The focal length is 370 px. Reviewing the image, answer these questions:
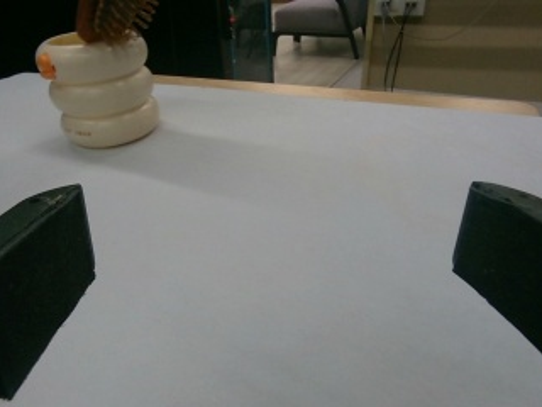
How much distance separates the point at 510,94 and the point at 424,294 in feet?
4.702

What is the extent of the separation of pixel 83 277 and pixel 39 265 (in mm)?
18

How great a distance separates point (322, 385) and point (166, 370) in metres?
0.069

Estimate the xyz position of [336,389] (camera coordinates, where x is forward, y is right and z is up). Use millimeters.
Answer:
(155, 27, -77)

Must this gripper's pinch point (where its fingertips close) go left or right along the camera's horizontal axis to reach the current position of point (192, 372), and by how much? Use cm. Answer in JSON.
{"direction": "left", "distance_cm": 3.7}

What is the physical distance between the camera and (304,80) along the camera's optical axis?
286.3cm

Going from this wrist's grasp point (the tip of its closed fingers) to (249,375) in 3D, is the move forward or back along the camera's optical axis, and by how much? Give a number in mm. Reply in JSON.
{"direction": "forward", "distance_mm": 48}

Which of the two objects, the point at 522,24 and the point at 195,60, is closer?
the point at 522,24

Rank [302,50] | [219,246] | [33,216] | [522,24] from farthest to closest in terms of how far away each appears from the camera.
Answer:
[302,50] → [522,24] → [219,246] → [33,216]

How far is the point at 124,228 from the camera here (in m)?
0.253

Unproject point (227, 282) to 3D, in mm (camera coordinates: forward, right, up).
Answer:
(208, -25, -45)

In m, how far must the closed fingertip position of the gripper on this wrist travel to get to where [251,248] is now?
0.121

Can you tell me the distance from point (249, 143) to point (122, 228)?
0.506ft

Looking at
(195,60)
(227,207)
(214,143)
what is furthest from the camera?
(195,60)

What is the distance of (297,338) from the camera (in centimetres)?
17.6

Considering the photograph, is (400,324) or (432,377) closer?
(432,377)

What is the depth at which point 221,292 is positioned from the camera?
0.662 ft

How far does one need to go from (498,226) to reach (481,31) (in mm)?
1503

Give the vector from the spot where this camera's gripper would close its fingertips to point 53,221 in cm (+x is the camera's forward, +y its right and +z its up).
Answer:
(-3.9, -4.7, 0.3)

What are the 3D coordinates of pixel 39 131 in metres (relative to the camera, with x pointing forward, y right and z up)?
(0.411, -0.270, 0.084)

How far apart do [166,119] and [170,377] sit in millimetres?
323

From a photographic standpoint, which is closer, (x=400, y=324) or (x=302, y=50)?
(x=400, y=324)

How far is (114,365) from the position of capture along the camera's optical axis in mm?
167

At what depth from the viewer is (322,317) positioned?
0.185 m

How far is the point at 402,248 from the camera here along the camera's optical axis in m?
0.224

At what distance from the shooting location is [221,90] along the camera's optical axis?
0.499 m

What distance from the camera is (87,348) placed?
174mm
